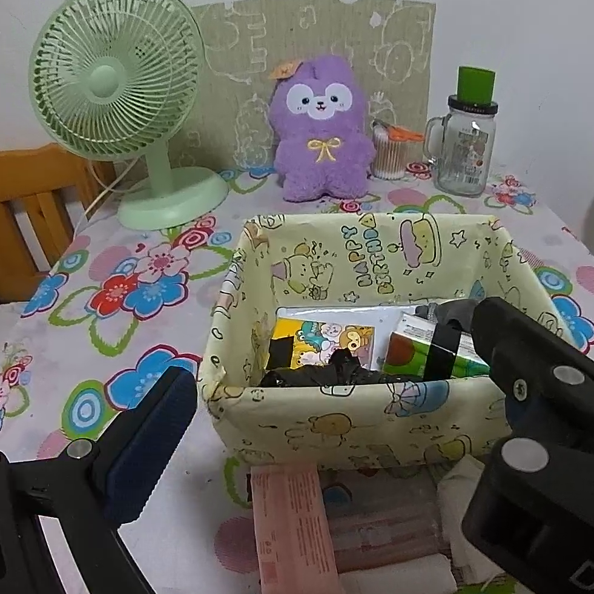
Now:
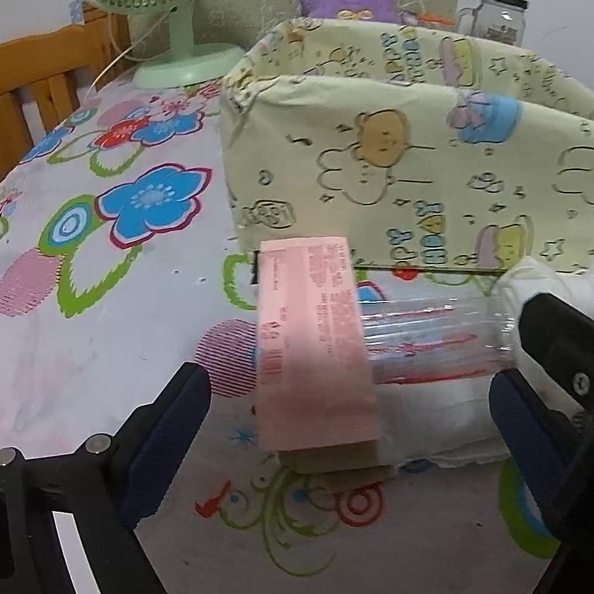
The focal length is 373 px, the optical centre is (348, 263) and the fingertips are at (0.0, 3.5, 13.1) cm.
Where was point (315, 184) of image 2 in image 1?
[286, 443]
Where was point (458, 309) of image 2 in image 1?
[404, 517]
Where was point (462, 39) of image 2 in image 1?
[422, 219]
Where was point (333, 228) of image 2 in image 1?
[305, 459]
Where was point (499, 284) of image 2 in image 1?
[441, 484]
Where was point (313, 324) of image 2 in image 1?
[294, 543]
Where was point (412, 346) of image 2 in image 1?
[368, 546]
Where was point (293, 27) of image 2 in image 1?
[256, 231]
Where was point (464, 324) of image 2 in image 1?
[407, 529]
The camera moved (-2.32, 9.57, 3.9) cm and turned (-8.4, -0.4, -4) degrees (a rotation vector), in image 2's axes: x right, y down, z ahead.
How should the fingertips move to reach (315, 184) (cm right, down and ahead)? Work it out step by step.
In image 1: (286, 443)
Lens distortion: too large to triangulate
Estimated depth ≈ 14.7 cm
Right of the camera = (x − centre x) × depth / focal length = (315 − 348) × 14.7 / 373 = -1.3 cm
Down from the camera = (y − centre y) × depth / focal length = (184 − 263) × 14.7 / 373 = -3.1 cm
Offset = (right, down, depth) − fingertips = (-1.3, -3.1, 14.7) − (0.0, 3.5, 13.1) = (-1.3, -6.6, 1.6) cm
If I closed now, would that point be between the fingertips? no
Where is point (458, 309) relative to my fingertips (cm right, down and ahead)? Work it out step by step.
In image 1: (404, 517)
Lens distortion: too large to triangulate
Estimated depth ≈ 15.9 cm
Right of the camera ≈ 4.9 cm
Down from the camera ≈ 2.0 cm
Offset = (right, down, depth) − fingertips = (4.9, 2.0, 15.9) − (0.0, 3.5, 13.1) = (4.9, -1.5, 2.8) cm
If I closed now, would that point be between the fingertips? no
